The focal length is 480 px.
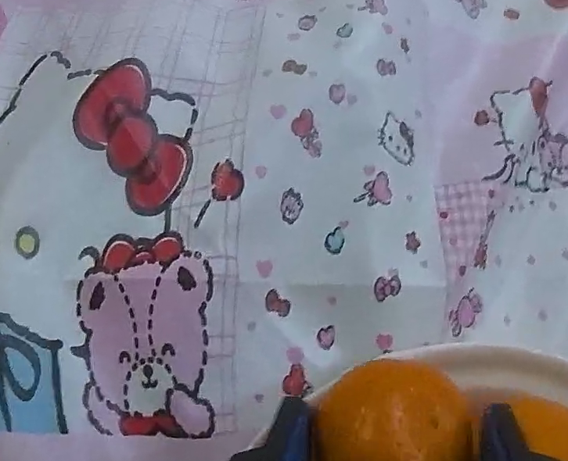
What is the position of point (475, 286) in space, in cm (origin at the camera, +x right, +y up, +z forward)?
(6.8, -1.9, 16.1)

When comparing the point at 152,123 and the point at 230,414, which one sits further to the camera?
the point at 152,123

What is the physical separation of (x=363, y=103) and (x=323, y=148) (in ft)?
0.077

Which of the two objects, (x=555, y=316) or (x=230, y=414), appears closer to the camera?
(x=230, y=414)

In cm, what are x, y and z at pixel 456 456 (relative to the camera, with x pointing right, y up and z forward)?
(3.9, -5.4, 10.0)

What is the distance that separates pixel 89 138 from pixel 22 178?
0.088ft

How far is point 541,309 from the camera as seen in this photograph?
6.37 inches

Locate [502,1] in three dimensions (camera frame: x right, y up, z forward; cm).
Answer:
(10.9, 12.9, 22.1)

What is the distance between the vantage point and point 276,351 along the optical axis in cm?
14.3

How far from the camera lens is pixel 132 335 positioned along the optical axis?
13.6 cm

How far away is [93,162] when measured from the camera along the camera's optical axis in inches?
5.97

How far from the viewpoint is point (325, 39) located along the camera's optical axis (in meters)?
0.175

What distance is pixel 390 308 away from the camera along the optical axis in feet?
0.489

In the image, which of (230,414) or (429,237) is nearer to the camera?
(230,414)

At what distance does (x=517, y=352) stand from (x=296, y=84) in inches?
4.65

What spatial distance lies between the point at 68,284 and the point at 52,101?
2.71 inches

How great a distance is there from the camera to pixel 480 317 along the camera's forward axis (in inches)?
6.26

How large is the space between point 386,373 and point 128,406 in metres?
0.076

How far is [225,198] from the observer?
15.2 centimetres

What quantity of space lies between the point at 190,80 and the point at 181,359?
0.098m

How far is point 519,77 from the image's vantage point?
0.188 metres
